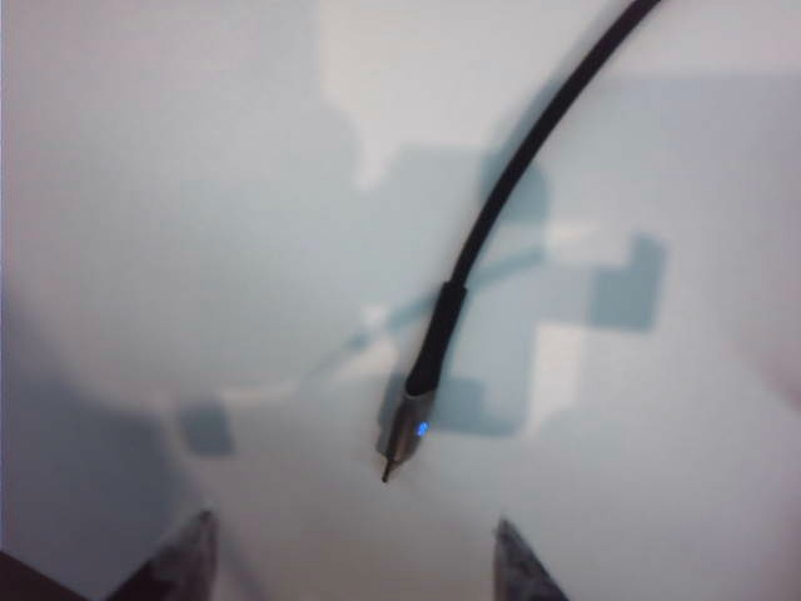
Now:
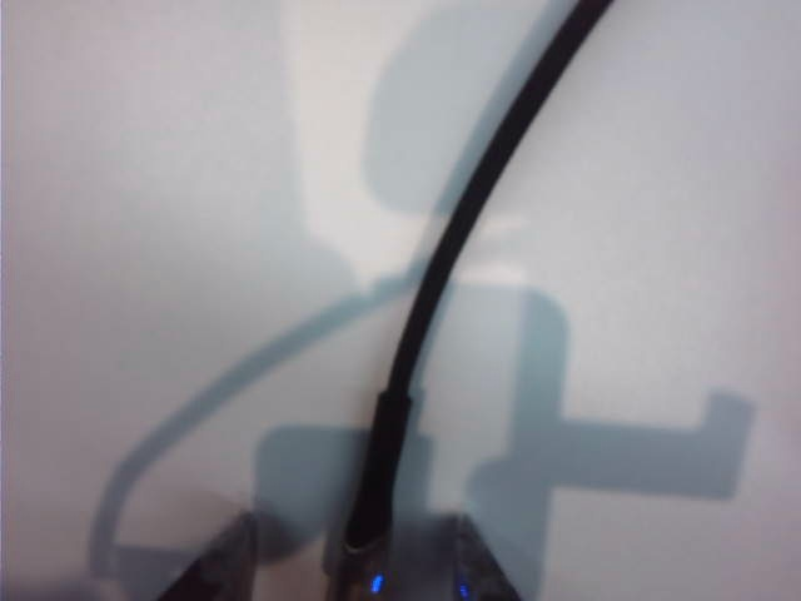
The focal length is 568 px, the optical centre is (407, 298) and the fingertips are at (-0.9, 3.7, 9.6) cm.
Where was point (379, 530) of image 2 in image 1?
[429, 388]
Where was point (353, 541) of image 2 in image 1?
[410, 391]
